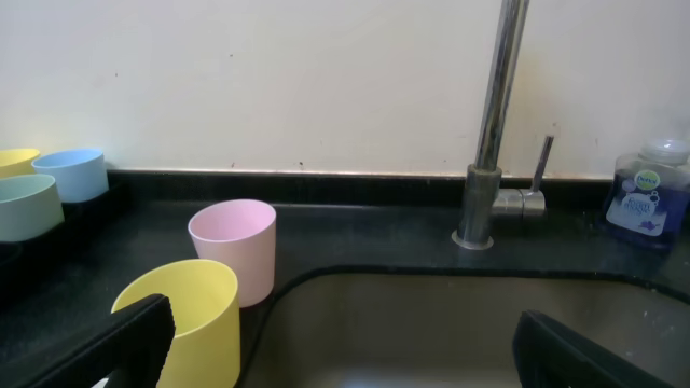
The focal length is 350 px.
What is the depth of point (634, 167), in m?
0.418
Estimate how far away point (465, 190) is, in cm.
40.5
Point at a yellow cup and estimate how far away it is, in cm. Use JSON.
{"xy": [197, 281], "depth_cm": 26.2}
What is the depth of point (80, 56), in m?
0.456
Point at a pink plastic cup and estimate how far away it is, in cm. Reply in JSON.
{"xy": [231, 227], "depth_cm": 34.2}
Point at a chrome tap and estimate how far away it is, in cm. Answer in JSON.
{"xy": [487, 201], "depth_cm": 39.6}
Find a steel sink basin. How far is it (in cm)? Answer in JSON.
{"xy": [364, 330], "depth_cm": 33.1}
